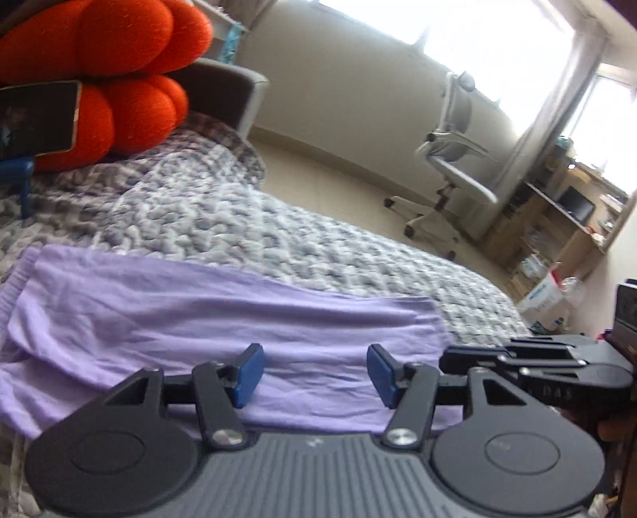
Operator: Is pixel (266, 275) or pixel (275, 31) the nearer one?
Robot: pixel (266, 275)
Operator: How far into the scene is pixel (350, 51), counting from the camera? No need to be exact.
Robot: 5 ft
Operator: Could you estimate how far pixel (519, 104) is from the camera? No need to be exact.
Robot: 5 ft
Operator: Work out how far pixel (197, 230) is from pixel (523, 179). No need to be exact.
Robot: 8 ft
